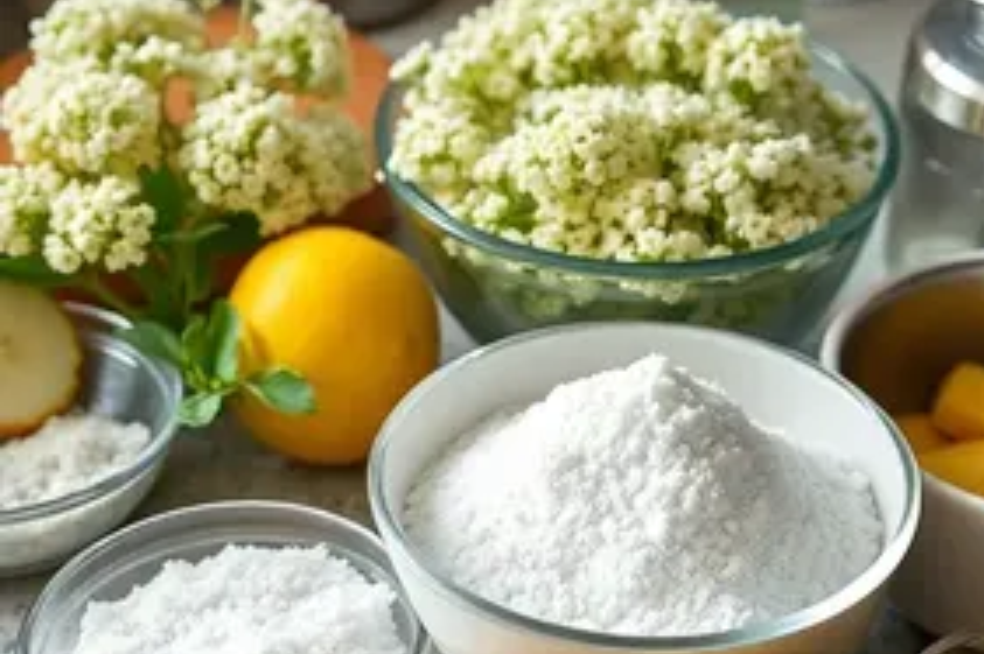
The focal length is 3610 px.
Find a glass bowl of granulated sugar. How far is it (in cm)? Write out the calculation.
Position in the image: (642, 526)
Endpoints: (383, 526), (915, 519)
Apparent span = √((915 − 383)² + (526 − 519)²) = 532 px
Real span ≈ 17.1 cm
Depth = focal length × real span ÷ apparent span = 3610 × 17.1 ÷ 532 = 116.0 cm
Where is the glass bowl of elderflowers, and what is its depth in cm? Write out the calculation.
Position in the image: (635, 162)
Endpoints: (379, 141), (891, 183)
Apparent span = √((891 − 379)² + (183 − 141)²) = 514 px
Real span ≈ 18.3 cm
Depth = focal length × real span ÷ apparent span = 3610 × 18.3 ÷ 514 = 128.5 cm
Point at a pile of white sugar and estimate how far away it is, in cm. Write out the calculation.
Position in the image: (642, 508)
Endpoints: (411, 498), (880, 526)
Apparent span = √((880 − 411)² + (526 − 498)²) = 470 px
Real span ≈ 15.1 cm
Depth = focal length × real span ÷ apparent span = 3610 × 15.1 ÷ 470 = 116.0 cm
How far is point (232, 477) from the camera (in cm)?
132.0
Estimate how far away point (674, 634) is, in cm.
112.9
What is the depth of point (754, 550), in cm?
115.5
